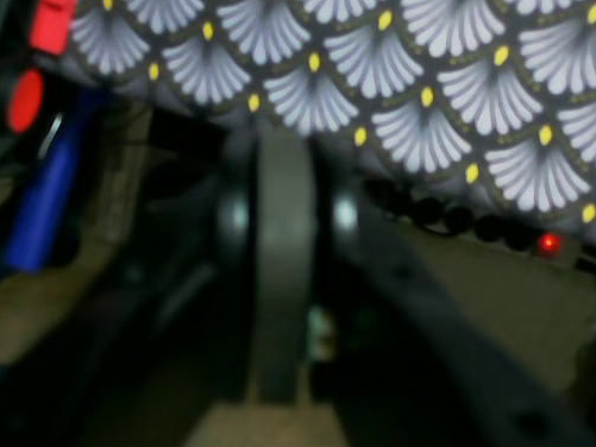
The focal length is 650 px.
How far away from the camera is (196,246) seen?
9.5 centimetres

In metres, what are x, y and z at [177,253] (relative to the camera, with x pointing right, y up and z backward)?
(-0.017, -0.004, -0.092)

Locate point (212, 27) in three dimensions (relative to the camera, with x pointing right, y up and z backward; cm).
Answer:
(-3.0, 6.9, -22.5)

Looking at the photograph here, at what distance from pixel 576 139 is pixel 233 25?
12.0 centimetres

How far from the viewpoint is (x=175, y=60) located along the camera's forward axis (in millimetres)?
229

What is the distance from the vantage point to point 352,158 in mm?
227

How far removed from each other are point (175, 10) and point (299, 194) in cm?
15.2

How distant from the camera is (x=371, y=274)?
0.087m

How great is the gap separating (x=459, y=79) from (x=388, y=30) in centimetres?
2.8

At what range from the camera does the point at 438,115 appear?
218 mm

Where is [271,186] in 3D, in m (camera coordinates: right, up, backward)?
(-0.004, 0.006, -0.099)

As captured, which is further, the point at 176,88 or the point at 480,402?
the point at 176,88

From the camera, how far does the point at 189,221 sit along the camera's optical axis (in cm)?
9.9

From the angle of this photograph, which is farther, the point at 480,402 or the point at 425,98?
the point at 425,98

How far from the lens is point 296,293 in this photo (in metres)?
0.097

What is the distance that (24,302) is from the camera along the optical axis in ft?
3.770

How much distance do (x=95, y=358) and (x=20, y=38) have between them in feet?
0.589

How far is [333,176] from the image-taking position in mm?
104

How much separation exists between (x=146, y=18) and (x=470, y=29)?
0.366ft

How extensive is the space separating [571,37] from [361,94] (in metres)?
0.067
